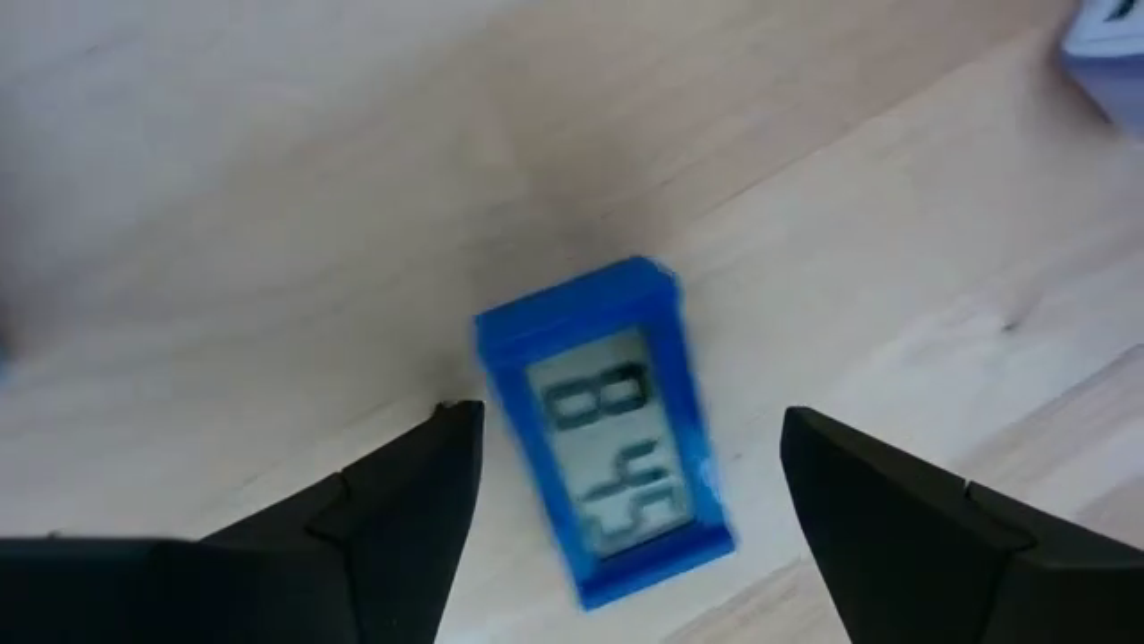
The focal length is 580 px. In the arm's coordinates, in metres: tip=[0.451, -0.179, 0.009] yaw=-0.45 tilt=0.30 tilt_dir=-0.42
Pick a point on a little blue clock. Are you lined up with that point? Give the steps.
Little blue clock: at (608, 426)
Spot straight below the gripper: (629, 427)
Offset right in the picture ≈ -0.004 m
Offset up in the picture ≈ 0.001 m
Picture right, in the arm's axes = (cos(yaw), sin(yaw)) = (cos(-0.45), sin(-0.45)) = (0.900, -0.435)
Picture up, in the arm's axes = (-sin(yaw), cos(yaw)) = (0.435, 0.900)
Move = offset right × picture right + offset up × picture up = -0.004 × (0.900, -0.435) + 0.001 × (0.435, 0.900) = (-0.003, 0.003) m
Goal = tip + move = (0.451, -0.179) + (-0.003, 0.003) = (0.448, -0.176) m
Length of the move = √((-0.003)² + 0.003²) = 0.004 m
Lined up (within 0.02 m)? 0.004 < 0.02, so yes
